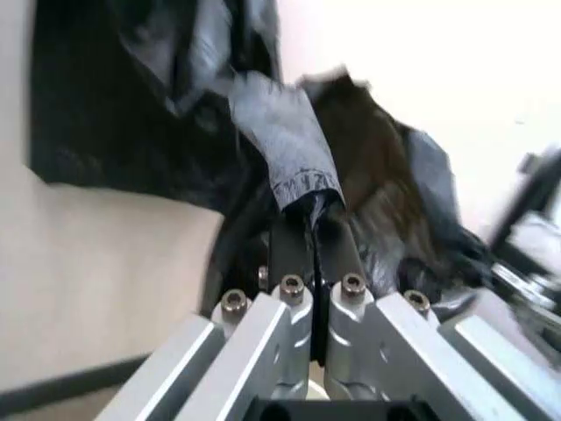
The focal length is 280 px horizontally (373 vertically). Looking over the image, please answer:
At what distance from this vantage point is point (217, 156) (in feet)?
1.526

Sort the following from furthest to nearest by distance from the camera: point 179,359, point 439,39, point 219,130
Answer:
point 439,39 > point 219,130 > point 179,359

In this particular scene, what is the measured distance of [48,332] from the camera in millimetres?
502

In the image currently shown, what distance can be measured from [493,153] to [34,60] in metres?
1.471

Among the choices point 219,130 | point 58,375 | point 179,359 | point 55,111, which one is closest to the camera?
point 179,359

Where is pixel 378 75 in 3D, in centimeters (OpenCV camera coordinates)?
(23.0, -23.8, 65.7)

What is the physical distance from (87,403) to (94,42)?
0.553 m

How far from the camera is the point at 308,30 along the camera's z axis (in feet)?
1.700

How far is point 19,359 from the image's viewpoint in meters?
0.493

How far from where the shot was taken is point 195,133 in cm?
43.0

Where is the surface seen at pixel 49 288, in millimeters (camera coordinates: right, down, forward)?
(-383, 95, 468)

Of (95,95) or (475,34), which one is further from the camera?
(475,34)

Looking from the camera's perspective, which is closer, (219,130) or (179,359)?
(179,359)

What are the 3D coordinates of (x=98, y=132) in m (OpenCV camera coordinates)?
(-0.232, -0.078, 0.361)

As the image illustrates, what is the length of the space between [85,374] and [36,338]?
0.420 ft

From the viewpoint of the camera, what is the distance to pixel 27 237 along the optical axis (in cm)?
41.8

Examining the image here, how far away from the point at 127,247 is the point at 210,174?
192 millimetres

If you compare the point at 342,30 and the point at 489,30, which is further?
the point at 489,30

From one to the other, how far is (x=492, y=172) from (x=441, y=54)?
0.771 metres

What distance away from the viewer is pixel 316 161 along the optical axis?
0.121 metres

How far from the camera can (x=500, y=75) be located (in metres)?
0.895

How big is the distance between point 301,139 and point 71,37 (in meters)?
0.325

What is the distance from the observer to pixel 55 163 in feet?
1.146
